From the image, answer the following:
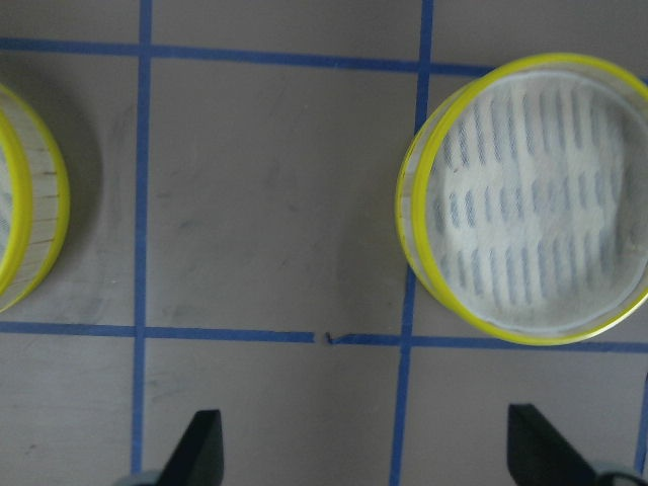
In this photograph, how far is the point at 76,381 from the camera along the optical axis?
1.357 ft

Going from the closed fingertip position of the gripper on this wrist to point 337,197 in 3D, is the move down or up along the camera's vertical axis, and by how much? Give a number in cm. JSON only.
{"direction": "up", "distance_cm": 9.7}

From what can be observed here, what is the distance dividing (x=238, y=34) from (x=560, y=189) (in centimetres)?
30.1

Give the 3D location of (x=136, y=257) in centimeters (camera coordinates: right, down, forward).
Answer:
(-16.8, 1.5, 40.6)

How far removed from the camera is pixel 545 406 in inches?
17.29

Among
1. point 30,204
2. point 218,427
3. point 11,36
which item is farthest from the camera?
point 11,36

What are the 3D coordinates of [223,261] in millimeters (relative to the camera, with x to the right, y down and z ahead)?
(-94, 19, 410)

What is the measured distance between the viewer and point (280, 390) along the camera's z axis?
0.424 metres

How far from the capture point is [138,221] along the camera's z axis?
0.402 meters

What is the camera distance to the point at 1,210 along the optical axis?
36.9 centimetres

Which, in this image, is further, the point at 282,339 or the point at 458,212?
the point at 282,339

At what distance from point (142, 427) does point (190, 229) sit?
186mm

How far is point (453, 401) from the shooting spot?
1.423 ft

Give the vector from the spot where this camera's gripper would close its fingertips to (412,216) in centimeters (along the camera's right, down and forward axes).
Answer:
(5.2, -7.8, 19.8)

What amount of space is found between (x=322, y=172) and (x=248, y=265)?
0.104m

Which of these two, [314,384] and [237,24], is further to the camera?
[314,384]

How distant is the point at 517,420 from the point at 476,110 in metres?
0.299

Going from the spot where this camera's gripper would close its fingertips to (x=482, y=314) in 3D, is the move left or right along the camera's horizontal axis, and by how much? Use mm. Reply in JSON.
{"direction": "right", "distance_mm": 115}

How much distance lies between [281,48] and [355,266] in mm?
197

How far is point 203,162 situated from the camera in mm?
400

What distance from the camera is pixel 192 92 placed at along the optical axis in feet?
1.291

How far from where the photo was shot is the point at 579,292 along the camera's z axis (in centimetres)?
40.1

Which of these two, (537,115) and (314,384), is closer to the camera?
(537,115)

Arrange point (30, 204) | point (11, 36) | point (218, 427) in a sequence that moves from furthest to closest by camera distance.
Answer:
point (11, 36), point (30, 204), point (218, 427)

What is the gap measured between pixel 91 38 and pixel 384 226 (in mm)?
291

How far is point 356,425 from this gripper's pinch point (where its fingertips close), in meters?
0.294

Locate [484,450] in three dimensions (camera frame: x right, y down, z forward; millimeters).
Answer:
(146, 198, 440)
